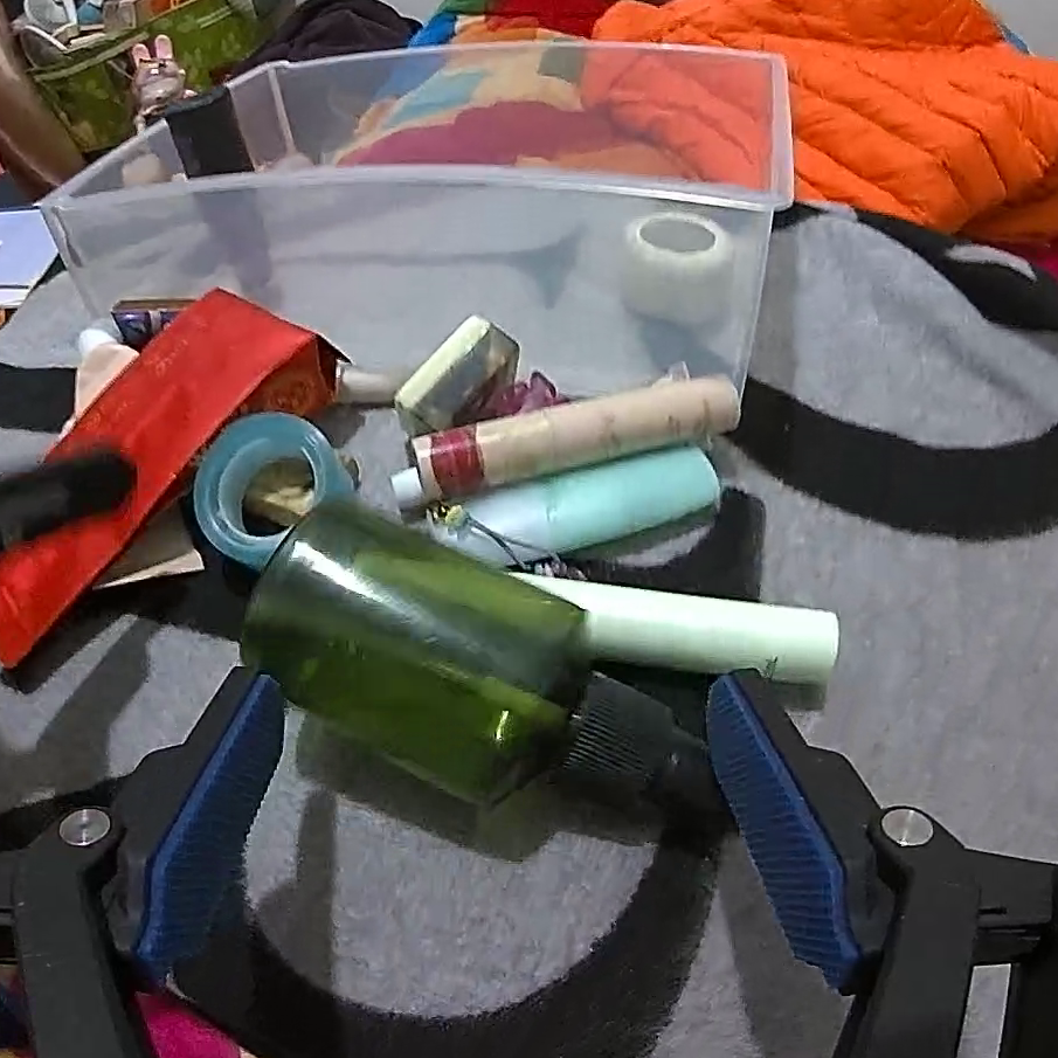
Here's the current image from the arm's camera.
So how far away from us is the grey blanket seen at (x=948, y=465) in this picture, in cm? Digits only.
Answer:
18.0
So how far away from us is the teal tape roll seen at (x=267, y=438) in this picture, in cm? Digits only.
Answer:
18.3
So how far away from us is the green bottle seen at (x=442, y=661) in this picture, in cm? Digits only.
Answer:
11.1
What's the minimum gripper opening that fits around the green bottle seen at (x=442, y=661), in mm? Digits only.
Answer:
37
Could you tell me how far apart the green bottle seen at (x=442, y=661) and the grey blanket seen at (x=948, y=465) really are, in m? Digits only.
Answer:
0.161
